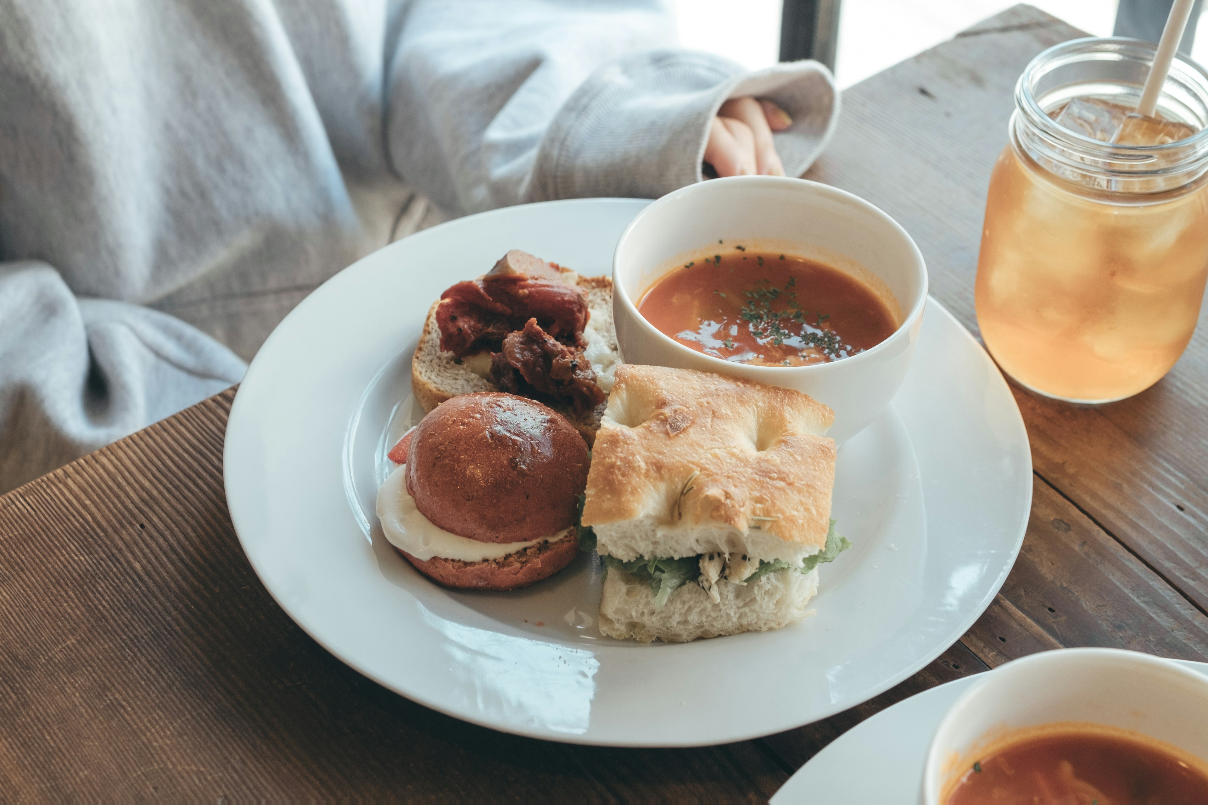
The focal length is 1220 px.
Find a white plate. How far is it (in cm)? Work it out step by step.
Position in the image: (545, 634)
Edge pixels: (225, 465), (998, 580)
Span in the image = sqrt((998 - 225)**2 + (580 - 465)**2) = 782 px
Actual span ~ 24.9 cm
Depth = focal length * actual span / span in the image = 1220 * 24.9 / 782 = 38.8 cm
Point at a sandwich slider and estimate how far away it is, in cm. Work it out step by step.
Position in the image: (708, 505)
Edge pixels: (694, 637), (720, 377)
Span in the image = sqrt((720 - 694)**2 + (637 - 377)**2) = 261 px
Actual span ~ 7.8 cm
Depth = focal length * actual span / span in the image = 1220 * 7.8 / 261 = 36.5 cm
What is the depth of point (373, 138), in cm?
68.4
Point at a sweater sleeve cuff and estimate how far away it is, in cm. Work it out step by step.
Position in the image: (672, 123)
Edge pixels: (539, 152), (834, 87)
Span in the image = sqrt((834 - 539)**2 + (152 - 87)**2) = 302 px
Actual span ~ 13.9 cm
Depth = focal length * actual span / span in the image = 1220 * 13.9 / 302 = 56.2 cm
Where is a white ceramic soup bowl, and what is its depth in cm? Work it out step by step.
Position in the image: (791, 234)
Edge pixels: (622, 234), (919, 324)
Span in the image = sqrt((919 - 622)**2 + (324 - 234)**2) = 310 px
Actual span ~ 11.1 cm
Depth = focal length * actual span / span in the image = 1220 * 11.1 / 310 = 43.7 cm
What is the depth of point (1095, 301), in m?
0.41
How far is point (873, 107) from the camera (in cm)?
60.1
